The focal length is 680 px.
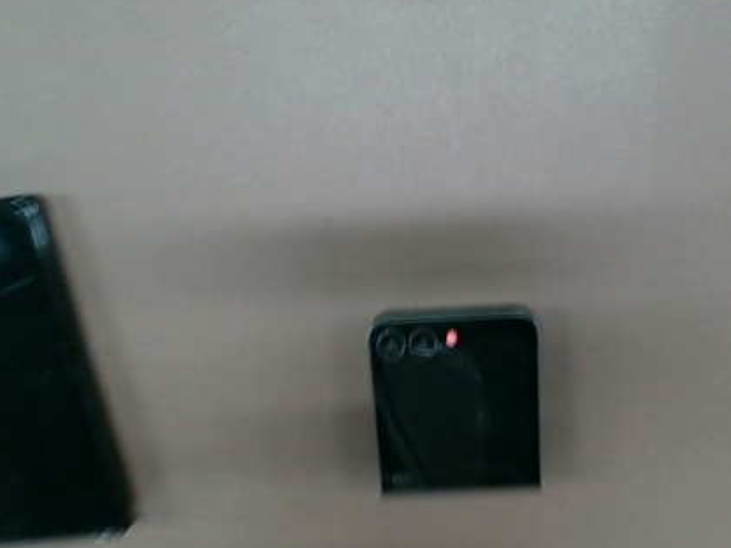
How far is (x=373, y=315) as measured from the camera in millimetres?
295

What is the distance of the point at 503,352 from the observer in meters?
0.276

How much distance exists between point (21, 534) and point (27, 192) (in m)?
0.163

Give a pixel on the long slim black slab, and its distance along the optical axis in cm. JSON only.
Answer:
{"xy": [0, 371], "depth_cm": 31.1}

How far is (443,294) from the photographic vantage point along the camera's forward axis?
290 mm

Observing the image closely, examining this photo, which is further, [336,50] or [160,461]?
[160,461]

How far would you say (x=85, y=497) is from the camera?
32.2cm

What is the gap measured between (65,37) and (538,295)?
215mm

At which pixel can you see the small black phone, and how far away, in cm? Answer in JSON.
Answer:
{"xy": [459, 410], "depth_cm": 28.3}

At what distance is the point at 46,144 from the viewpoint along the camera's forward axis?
29.4 centimetres

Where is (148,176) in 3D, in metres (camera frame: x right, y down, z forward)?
(-0.089, -0.039, 0.293)

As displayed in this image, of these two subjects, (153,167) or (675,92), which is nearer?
(675,92)

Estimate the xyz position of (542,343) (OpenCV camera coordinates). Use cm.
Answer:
(7.7, 3.0, 29.1)

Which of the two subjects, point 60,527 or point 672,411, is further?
point 60,527

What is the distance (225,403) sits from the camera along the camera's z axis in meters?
0.311

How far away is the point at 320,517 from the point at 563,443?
4.72 inches

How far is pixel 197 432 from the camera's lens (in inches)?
12.45

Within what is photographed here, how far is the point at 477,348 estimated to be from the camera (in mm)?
277

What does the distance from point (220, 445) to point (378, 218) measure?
129mm
